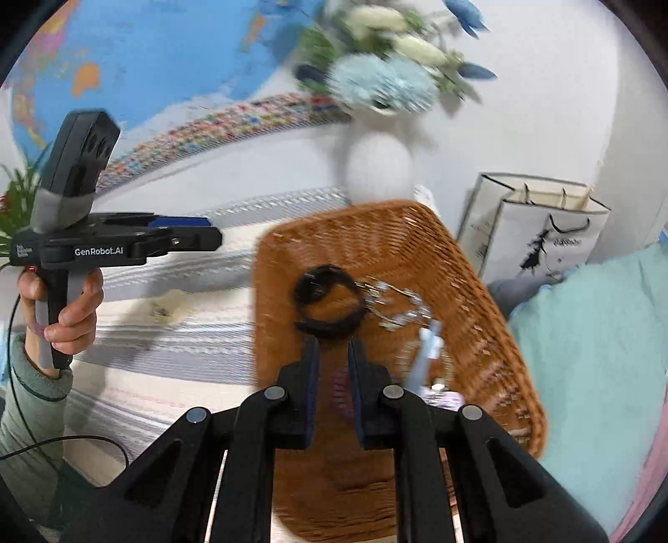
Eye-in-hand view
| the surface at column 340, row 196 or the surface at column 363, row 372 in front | the surface at column 363, row 372 |
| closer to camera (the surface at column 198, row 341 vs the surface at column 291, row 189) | the surface at column 198, row 341 |
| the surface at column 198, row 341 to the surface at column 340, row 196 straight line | 29.2 centimeters |
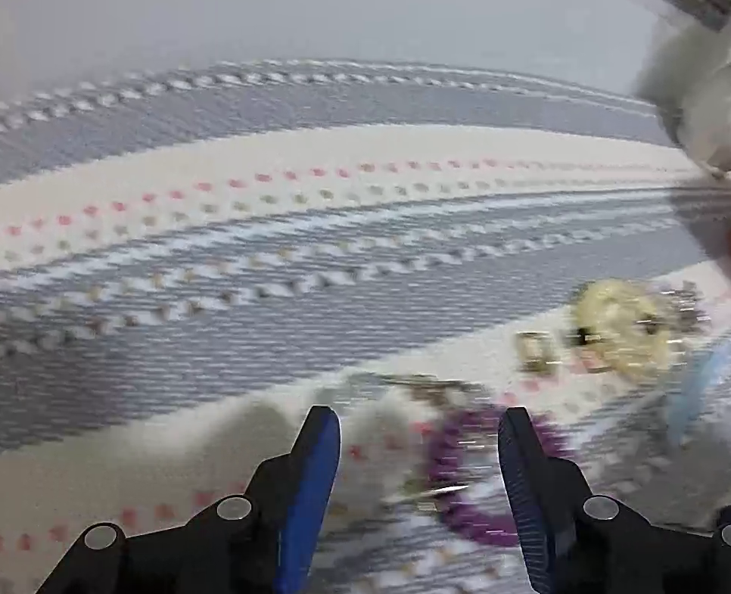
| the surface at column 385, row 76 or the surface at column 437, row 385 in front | the surface at column 437, row 385 |
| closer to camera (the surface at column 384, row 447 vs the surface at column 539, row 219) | the surface at column 384, row 447 |
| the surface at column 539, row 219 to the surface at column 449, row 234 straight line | 6.2 centimeters |
